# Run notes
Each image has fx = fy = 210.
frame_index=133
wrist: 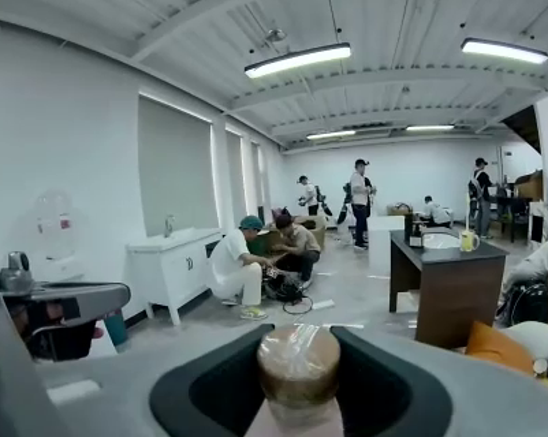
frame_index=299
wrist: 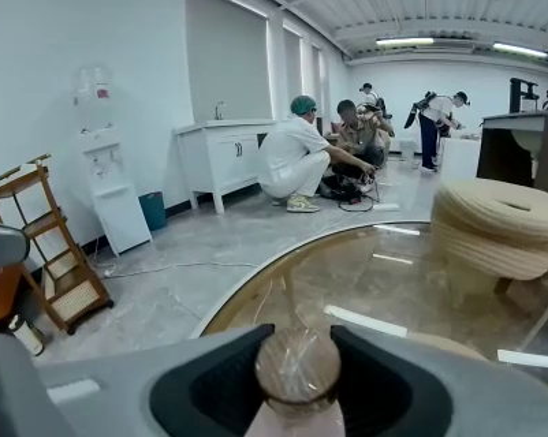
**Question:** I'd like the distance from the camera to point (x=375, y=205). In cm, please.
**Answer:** 156

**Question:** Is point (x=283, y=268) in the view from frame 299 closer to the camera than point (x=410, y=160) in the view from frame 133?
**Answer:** yes

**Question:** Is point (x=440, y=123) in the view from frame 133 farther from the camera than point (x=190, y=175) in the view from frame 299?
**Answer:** yes

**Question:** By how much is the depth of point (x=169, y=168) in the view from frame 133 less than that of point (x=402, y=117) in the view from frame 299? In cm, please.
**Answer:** 150

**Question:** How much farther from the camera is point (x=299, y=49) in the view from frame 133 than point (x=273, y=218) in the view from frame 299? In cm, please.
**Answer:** 48

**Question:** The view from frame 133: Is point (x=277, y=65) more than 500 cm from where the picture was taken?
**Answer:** no

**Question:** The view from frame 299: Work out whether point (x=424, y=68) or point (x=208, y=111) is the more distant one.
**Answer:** point (x=424, y=68)

